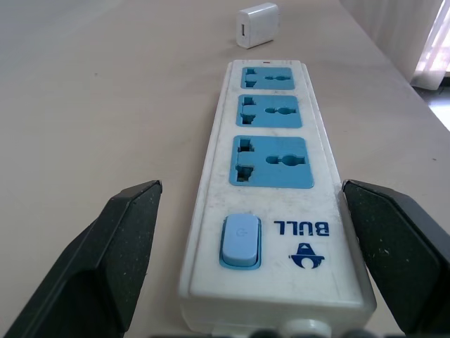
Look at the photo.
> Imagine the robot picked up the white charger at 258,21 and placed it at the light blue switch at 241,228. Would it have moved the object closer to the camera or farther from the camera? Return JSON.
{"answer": "closer"}
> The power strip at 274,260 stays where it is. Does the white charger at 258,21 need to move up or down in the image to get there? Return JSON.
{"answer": "down"}
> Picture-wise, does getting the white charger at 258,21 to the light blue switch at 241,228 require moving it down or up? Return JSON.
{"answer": "down"}
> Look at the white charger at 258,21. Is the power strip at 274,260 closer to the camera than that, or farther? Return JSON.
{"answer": "closer"}
